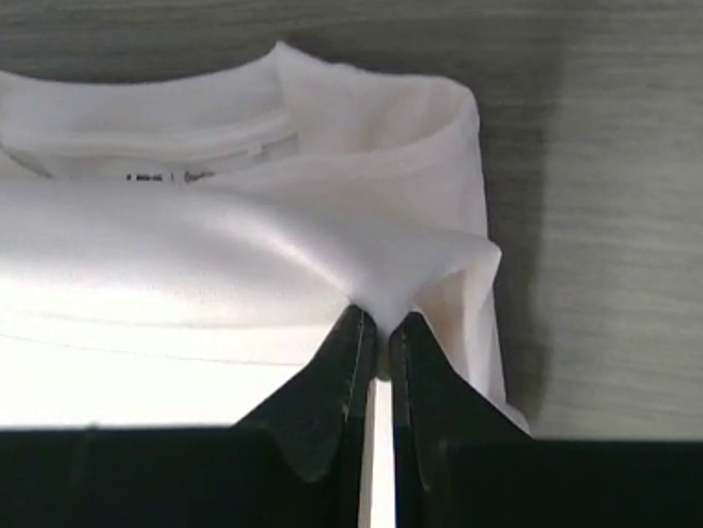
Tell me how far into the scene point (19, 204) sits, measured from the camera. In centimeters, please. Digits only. 22.6
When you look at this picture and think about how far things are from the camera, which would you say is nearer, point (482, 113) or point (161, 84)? point (482, 113)
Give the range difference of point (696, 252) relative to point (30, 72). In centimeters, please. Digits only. -8.8
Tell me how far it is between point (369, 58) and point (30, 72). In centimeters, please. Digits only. 15.4
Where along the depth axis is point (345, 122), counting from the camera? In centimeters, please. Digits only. 23.2
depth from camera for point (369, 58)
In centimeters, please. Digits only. 22.5
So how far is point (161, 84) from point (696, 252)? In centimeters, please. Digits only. 19.2
